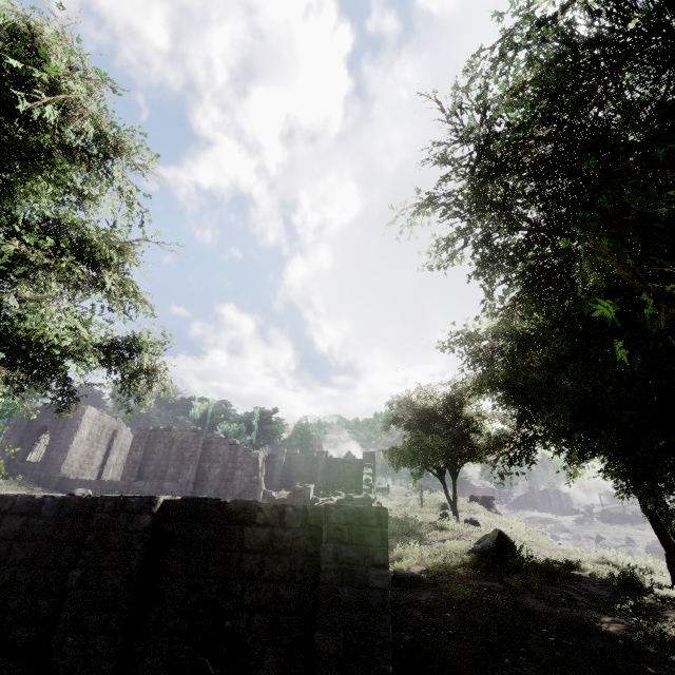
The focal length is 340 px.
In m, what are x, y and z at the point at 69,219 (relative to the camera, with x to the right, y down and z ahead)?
(-5.02, -2.20, 6.31)

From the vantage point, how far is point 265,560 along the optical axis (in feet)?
22.5

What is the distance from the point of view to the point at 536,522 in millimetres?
64625

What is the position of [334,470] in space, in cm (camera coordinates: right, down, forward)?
(-28, 1392, 3522)

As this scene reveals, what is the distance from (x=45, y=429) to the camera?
2938 cm

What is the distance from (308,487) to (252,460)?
204 inches

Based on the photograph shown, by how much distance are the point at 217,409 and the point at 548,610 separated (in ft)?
225

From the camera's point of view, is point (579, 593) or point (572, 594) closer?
point (572, 594)

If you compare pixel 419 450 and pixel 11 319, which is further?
pixel 419 450

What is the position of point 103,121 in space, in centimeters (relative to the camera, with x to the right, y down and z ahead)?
(-343, -317, 495)

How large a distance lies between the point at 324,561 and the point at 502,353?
5772mm

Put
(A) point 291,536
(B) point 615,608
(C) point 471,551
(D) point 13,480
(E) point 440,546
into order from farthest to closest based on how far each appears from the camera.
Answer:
(D) point 13,480, (E) point 440,546, (C) point 471,551, (B) point 615,608, (A) point 291,536

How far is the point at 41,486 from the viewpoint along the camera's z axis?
2631 centimetres

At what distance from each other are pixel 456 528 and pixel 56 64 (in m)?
21.9

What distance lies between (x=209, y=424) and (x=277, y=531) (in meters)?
67.8

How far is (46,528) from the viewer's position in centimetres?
755

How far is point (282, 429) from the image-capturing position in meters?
71.1

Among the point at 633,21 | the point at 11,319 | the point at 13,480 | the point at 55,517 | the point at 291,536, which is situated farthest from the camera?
the point at 13,480

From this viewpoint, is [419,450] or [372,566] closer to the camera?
[372,566]

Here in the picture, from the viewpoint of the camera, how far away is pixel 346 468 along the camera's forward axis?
115 feet

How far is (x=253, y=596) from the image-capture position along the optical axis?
659 centimetres

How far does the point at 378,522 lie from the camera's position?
666cm

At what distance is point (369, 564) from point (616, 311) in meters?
5.94
